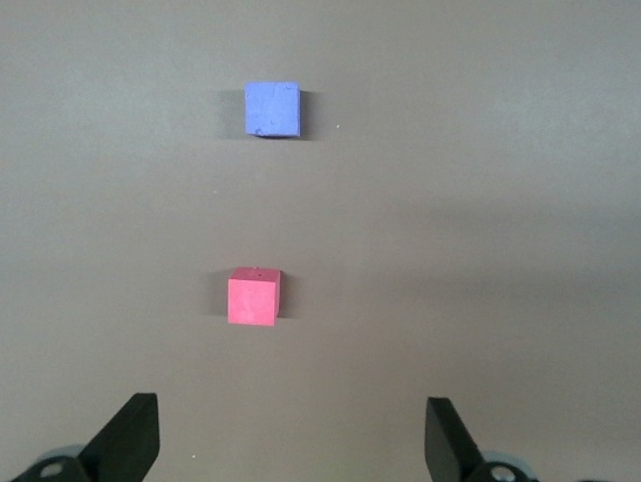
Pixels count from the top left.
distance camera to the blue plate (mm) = no blue plate in this image
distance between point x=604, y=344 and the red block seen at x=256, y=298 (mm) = 499
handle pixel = not in the image
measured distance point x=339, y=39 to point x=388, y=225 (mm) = 244
